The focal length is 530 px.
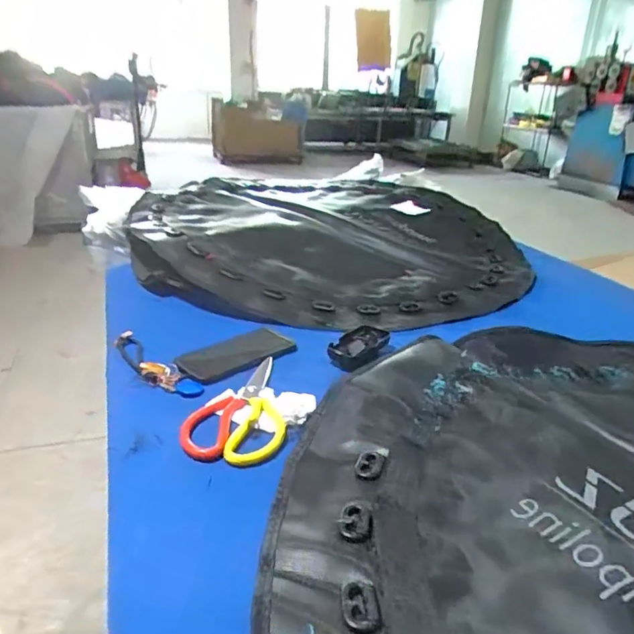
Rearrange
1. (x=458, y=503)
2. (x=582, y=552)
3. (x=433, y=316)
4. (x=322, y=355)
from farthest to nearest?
(x=433, y=316)
(x=322, y=355)
(x=458, y=503)
(x=582, y=552)

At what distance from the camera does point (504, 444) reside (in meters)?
0.543

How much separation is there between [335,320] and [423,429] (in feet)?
1.070

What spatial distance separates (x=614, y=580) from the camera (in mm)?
392

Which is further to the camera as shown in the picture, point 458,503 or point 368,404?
point 368,404

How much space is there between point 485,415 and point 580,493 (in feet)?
0.442

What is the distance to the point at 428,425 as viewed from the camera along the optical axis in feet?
1.905

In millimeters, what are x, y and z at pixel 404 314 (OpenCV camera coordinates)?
(154, -4, 929)

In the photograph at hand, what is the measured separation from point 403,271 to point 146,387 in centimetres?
59.5

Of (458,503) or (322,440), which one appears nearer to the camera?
(458,503)

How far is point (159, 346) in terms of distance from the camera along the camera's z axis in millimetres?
1058

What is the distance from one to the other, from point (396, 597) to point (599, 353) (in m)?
0.550

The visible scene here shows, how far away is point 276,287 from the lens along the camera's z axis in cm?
95.3

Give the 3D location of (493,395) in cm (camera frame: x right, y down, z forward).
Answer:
(20.7, 9.1, 61.6)

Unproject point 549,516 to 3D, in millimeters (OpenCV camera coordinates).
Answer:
(200, 172, 453)

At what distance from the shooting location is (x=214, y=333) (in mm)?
986

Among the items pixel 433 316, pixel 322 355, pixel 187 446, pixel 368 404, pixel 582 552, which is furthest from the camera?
pixel 433 316

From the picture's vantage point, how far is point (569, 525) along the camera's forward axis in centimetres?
44.2

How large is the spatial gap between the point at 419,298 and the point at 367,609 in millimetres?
659

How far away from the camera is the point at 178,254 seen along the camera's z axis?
938 mm

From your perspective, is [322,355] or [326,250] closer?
[322,355]

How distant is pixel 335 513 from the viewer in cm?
46.8

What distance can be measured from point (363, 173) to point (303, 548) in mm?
1431
